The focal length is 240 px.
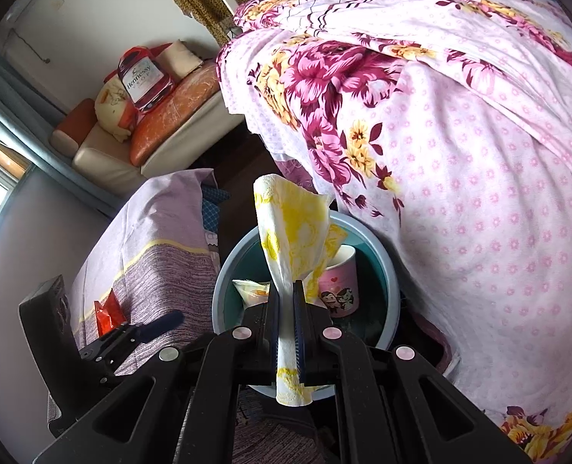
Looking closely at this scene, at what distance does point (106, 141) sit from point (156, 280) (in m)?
1.156

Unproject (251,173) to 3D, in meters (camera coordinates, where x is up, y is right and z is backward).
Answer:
(0.289, -0.172, -1.135)

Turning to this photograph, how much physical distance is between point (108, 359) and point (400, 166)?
28.9 cm

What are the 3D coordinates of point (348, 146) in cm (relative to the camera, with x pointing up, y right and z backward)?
(7.8, 5.7, -20.0)

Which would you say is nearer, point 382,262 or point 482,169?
point 482,169

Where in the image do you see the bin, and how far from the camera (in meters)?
(388, 288), 0.220 meters

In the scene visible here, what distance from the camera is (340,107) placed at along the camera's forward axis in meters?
0.196

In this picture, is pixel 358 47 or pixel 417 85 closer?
pixel 417 85

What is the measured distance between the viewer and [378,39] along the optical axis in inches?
7.00

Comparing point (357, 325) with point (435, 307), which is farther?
point (357, 325)

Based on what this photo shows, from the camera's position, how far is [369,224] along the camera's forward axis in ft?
0.845

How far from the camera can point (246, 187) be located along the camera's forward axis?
111.3 centimetres

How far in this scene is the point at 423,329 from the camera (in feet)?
1.259

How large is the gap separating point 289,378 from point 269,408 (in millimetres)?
267

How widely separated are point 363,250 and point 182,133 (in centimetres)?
101.8

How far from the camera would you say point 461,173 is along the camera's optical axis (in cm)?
11.3

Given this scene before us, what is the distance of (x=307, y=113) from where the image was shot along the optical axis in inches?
9.45

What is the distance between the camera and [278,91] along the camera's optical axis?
281 millimetres
